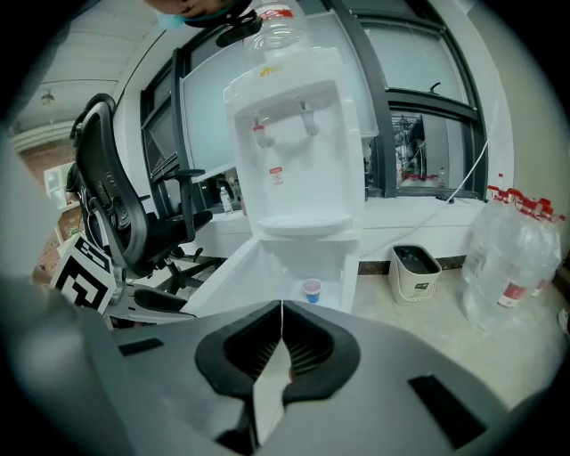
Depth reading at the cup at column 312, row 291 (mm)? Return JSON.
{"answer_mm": 477}
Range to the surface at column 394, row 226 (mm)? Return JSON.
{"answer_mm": 533}
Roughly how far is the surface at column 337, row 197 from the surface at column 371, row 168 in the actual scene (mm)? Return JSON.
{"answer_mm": 762}
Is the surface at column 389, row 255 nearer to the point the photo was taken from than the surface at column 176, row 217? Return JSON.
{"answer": true}
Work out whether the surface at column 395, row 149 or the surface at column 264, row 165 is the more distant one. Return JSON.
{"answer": "surface at column 395, row 149"}
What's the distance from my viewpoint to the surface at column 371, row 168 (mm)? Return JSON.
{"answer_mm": 768}
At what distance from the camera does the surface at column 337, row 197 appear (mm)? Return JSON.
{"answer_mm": 284}
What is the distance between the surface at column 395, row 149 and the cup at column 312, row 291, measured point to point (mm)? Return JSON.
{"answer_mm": 890}
